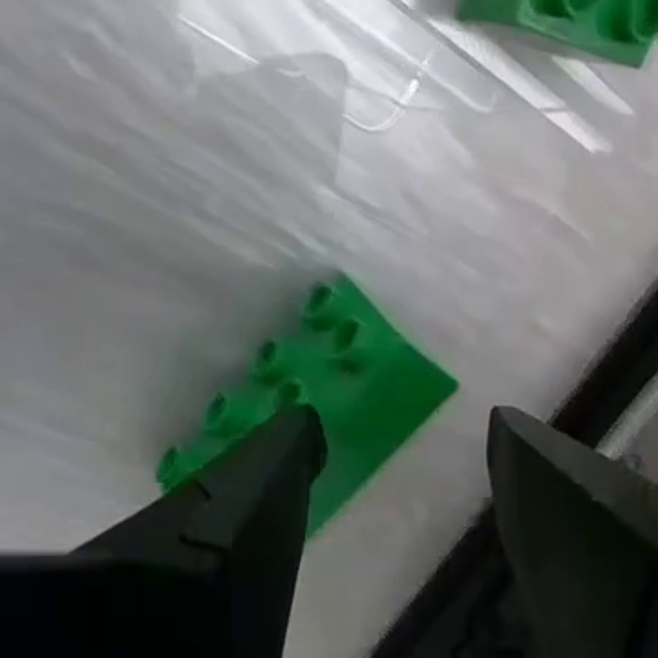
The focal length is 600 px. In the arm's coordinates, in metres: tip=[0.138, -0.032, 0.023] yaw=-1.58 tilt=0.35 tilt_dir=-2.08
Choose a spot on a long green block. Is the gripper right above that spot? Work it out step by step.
Long green block: at (370, 403)
Spot straight below the gripper: (399, 419)
Offset right in the image: about -0.006 m
Offset up in the image: about 0.004 m
Image right, in the arm's axes = (cos(yaw), sin(yaw)) = (cos(-1.58), sin(-1.58)) = (-0.009, -1.000)
Image up, in the arm's axes = (-sin(yaw), cos(yaw)) = (1.000, -0.009)
Move = offset right * image right + offset up * image up = -0.006 * (-0.009, -1.000) + 0.004 * (1.000, -0.009) = (0.004, 0.006) m
Target = tip + move = (0.138, -0.032) + (0.004, 0.006) = (0.142, -0.026) m
Length of the move = sqrt(0.004^2 + 0.006^2) = 0.007 m
Lined up (within 0.02 m)? 0.007 < 0.02, so yes
